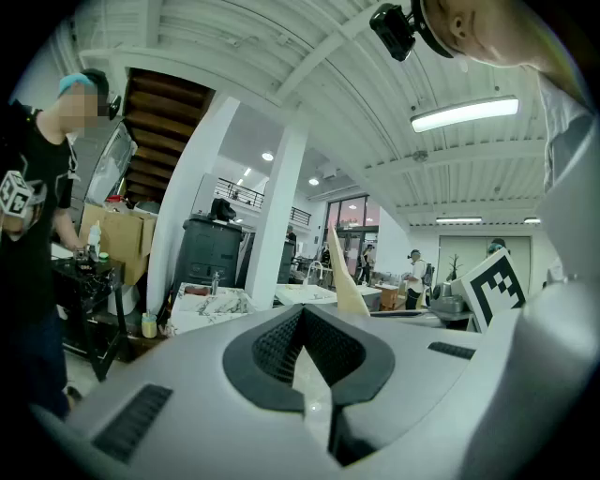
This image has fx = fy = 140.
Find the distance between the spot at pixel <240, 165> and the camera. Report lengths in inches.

230.0 in

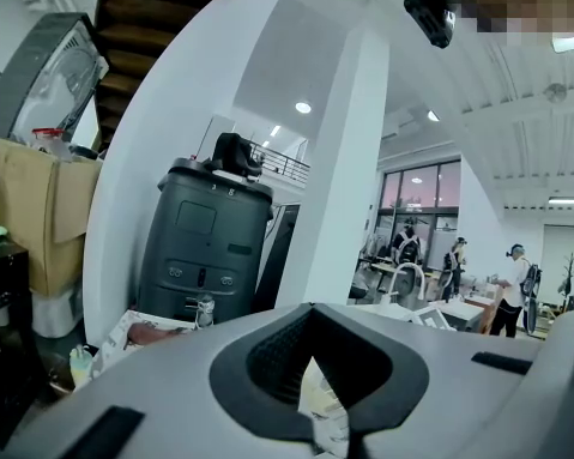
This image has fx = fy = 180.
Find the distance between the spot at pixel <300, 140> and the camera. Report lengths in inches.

247.9 in

